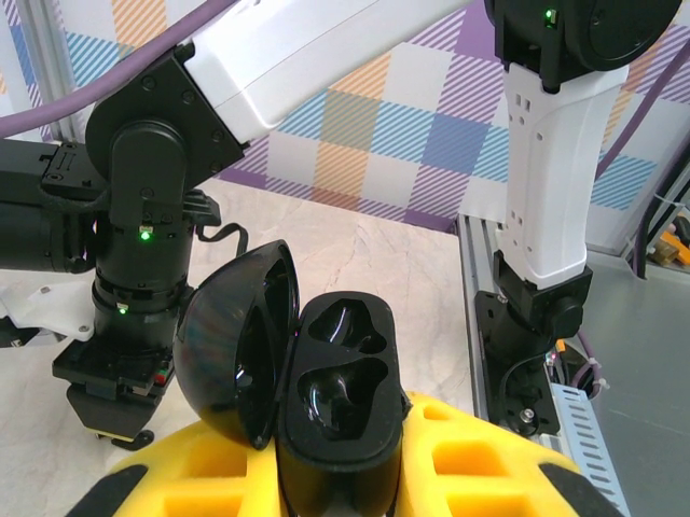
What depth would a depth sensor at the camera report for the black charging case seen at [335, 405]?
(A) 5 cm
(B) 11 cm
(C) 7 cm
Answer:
(C)
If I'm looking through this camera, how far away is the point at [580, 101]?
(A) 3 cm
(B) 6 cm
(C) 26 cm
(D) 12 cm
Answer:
(C)
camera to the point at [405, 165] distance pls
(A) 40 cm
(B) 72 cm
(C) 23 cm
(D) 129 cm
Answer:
(B)
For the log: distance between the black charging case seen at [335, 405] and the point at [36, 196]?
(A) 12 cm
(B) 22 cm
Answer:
(B)
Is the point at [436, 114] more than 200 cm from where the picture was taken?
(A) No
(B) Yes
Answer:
(A)
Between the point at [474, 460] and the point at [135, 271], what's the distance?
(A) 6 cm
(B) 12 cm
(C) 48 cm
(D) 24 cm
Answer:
(D)
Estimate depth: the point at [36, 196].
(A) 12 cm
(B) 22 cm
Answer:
(B)
